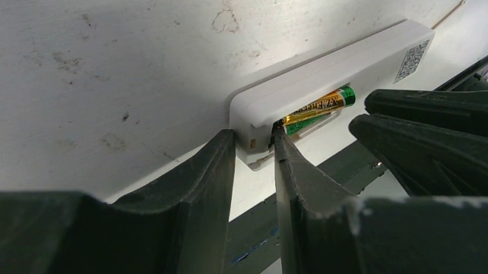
> On which side, left or right, of the fingers is the QR label?
right
> How far forward of the tool tip is the QR label, along the tool axis? I need it in centimeters. Round it.
about 7 cm
> How far in front of the tool tip does the gold-orange battery sit along the gripper's axis, ignoring sideways offset? I need it in centimeters. Round it.
about 2 cm
> Is the gold-orange battery within 1.8 cm of the gripper's line of approach? Reply YES or NO.
NO
